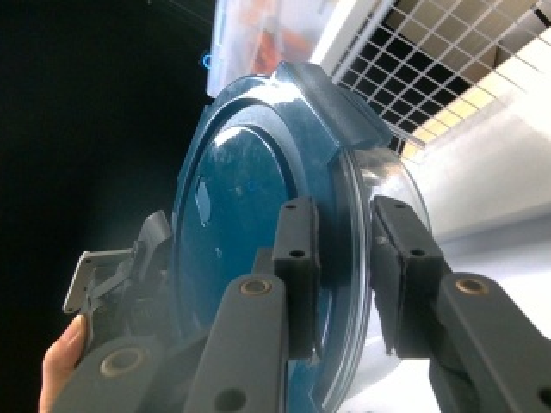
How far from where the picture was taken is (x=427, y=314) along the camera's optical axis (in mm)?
74

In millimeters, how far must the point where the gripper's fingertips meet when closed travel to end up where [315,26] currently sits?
146

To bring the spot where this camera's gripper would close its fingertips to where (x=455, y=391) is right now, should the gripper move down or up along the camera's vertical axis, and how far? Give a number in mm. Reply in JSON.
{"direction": "down", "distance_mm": 26}

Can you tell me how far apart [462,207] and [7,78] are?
1586 mm

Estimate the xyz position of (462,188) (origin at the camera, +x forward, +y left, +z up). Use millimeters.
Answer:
(355, -186, 18)

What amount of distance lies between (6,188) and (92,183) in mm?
255

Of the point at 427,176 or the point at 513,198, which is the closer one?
the point at 513,198

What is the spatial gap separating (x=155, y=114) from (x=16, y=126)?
0.458 metres

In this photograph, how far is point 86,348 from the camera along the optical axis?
25.0 cm

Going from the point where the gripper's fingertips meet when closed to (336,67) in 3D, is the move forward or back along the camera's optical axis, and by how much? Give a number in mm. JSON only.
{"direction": "forward", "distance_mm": 110}

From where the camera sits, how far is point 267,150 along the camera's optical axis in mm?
173

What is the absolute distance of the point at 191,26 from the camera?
5.131 feet

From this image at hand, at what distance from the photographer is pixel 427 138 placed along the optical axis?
49.2 centimetres

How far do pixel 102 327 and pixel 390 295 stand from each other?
21.7cm

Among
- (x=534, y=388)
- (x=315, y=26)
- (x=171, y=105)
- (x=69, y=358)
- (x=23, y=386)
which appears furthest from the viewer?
(x=171, y=105)

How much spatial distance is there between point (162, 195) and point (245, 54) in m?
1.295

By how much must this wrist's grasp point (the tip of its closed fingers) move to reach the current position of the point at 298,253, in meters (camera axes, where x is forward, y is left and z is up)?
(-0.030, 0.015, -0.004)

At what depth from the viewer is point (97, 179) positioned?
142.7 centimetres

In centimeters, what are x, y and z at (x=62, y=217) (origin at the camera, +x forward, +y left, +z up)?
(137.5, 73.6, -3.9)

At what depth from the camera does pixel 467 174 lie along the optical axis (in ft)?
1.169

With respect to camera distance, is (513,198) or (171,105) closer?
(513,198)

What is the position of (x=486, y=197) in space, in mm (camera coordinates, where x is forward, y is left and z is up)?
(311, -185, 8)

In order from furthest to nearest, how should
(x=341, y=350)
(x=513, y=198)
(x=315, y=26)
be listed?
(x=513, y=198) → (x=315, y=26) → (x=341, y=350)

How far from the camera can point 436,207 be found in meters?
0.388

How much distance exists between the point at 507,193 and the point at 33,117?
5.083ft

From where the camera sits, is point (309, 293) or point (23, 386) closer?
point (309, 293)

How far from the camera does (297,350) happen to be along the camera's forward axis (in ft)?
0.266
